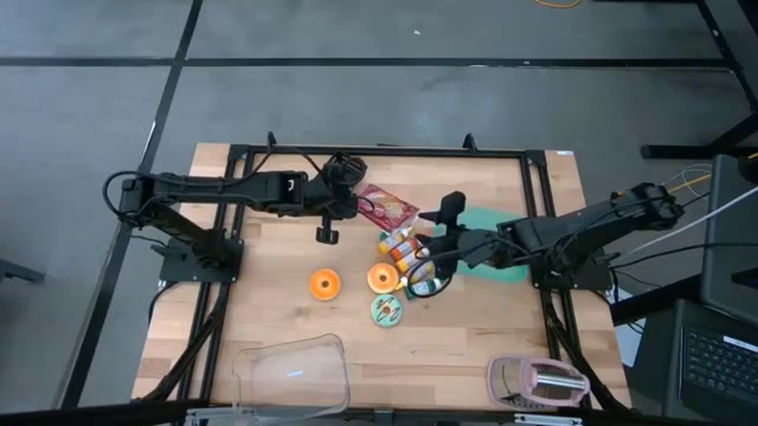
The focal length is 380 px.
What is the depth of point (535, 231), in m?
0.68
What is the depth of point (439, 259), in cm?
72.1
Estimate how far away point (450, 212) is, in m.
0.74
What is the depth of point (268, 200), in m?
0.69
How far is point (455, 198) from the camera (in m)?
0.74
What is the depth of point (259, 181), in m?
0.70
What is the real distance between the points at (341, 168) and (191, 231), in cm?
36.2
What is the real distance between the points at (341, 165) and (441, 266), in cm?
30.9
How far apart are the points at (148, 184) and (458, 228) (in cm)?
60.4
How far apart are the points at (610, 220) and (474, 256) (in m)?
0.25
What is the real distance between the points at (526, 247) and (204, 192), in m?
0.58
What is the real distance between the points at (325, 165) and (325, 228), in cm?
14.4
